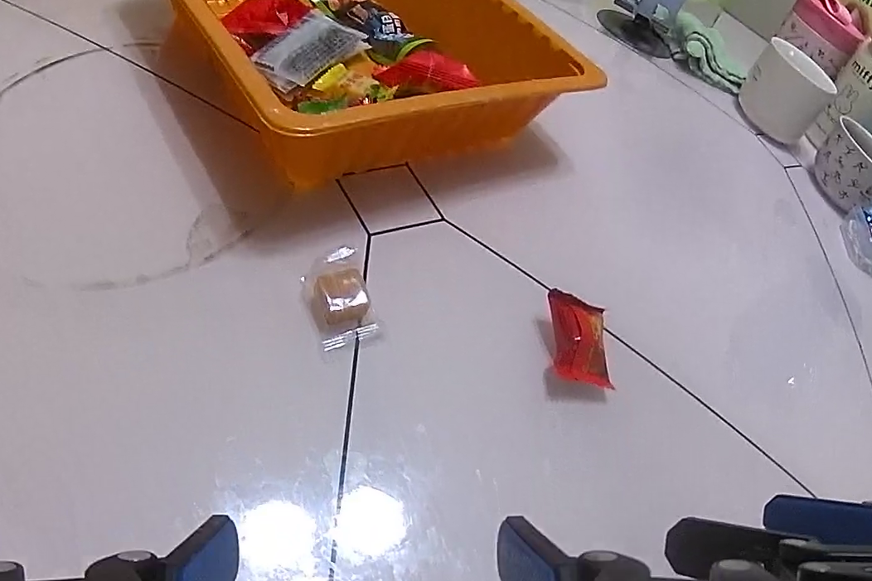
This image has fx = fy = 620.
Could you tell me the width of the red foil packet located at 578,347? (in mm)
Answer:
25 mm
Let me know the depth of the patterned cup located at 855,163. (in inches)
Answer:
16.4 in
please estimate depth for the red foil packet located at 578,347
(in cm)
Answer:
27.5 cm
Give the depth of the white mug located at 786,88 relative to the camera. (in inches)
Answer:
17.3 in
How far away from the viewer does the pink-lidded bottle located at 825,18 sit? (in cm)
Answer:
43.6 cm
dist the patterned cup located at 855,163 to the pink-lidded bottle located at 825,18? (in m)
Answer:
0.184 m
